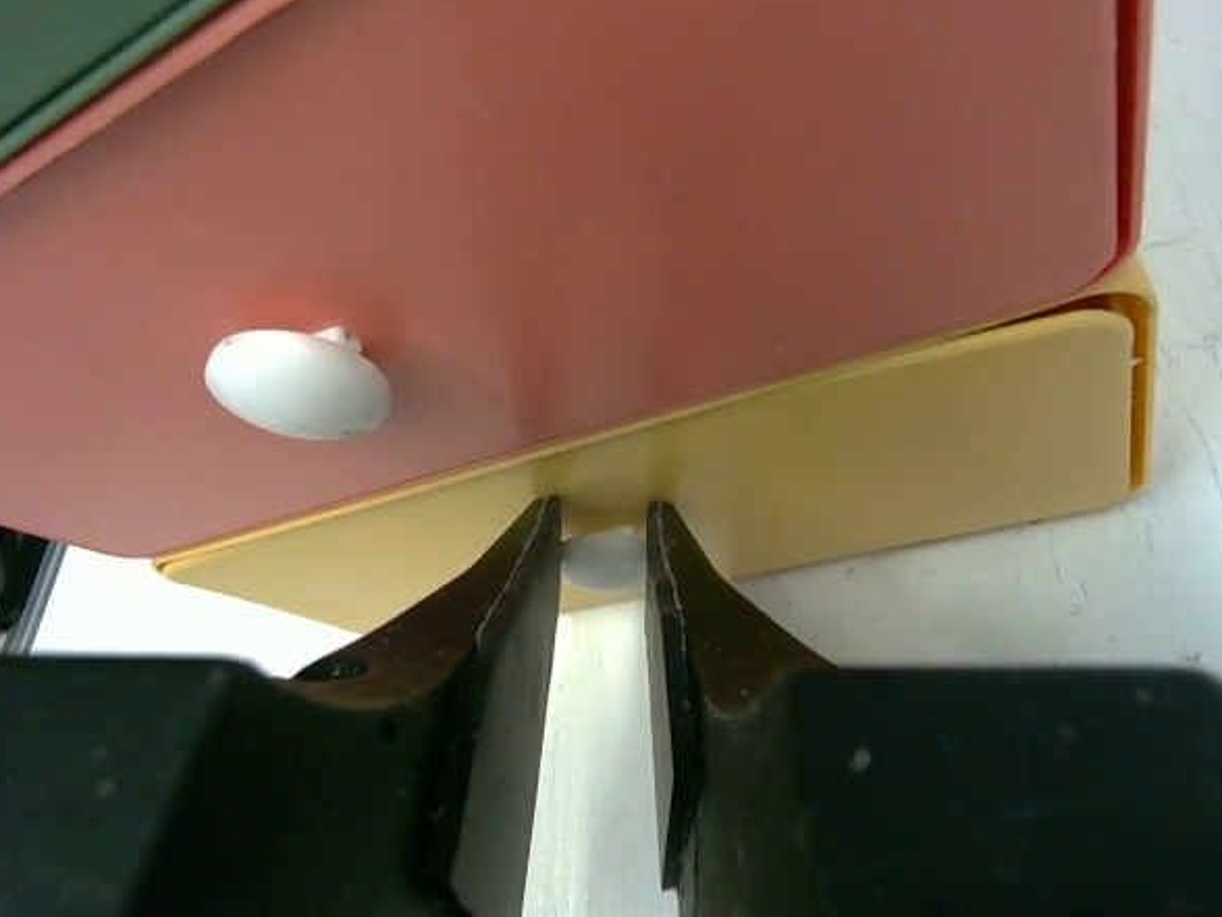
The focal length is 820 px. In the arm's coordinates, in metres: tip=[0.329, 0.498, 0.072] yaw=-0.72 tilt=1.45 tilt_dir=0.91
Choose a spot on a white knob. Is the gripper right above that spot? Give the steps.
White knob: at (298, 385)
Going straight down, the gripper lands at: (604, 520)
Gap right in the picture ≈ -0.003 m
Gap up in the picture ≈ -0.010 m (measured parallel to the ground, though from here the point appears above the landing spot)
Picture right, in the arm's axes = (cos(yaw), sin(yaw)) = (cos(-0.72), sin(-0.72)) = (0.752, -0.659)
Picture up, in the arm's axes = (-sin(yaw), cos(yaw)) = (0.659, 0.752)
Move = gap right × picture right + gap up × picture up = -0.003 × (0.752, -0.659) + (-0.010) × (0.659, 0.752) = (-0.009, -0.006) m
New position = tip + move = (0.329, 0.498) + (-0.009, -0.006) = (0.320, 0.492) m
Length of the move = √((-0.009)² + (-0.006)²) = 0.011 m
Lined up (within 0.02 m)? 0.011 < 0.02, so yes
